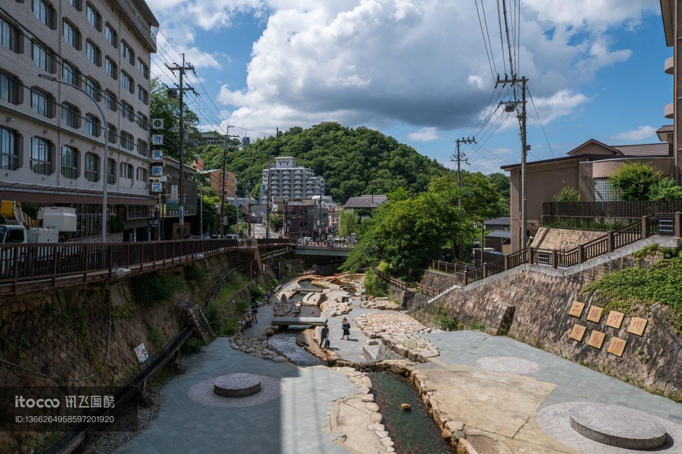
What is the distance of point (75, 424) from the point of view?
421 inches

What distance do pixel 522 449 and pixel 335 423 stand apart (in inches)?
209

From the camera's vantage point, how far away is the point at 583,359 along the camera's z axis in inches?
635

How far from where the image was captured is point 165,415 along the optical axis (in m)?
12.8

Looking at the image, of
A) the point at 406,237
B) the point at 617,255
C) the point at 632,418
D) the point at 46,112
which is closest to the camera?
the point at 632,418

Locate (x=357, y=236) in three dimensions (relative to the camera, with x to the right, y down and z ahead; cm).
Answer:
(209, 113, 4938)

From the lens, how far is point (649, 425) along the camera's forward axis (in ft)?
35.3

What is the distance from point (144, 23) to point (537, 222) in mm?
40041

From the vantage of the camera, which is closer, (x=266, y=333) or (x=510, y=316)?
(x=510, y=316)

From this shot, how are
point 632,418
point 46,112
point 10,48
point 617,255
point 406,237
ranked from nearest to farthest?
1. point 632,418
2. point 617,255
3. point 10,48
4. point 46,112
5. point 406,237

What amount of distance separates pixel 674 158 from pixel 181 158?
31313mm

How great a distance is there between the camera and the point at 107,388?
12.5 m

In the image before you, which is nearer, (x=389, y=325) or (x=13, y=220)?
(x=13, y=220)

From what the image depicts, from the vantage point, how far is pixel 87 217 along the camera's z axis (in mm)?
29938

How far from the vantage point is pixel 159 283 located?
1795cm

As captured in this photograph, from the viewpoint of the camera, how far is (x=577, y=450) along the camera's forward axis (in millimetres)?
10320

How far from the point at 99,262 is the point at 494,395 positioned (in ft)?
46.6

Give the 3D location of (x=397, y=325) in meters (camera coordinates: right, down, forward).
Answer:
(3.69, 6.51, 26.02)

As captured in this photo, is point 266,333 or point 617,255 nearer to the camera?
point 617,255

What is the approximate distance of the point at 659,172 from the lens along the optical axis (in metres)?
23.3

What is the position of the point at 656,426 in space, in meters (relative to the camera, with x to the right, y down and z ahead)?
(8.53, 5.39, 10.71)

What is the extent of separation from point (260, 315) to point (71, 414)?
21109 mm

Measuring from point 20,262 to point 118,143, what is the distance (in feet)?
90.2
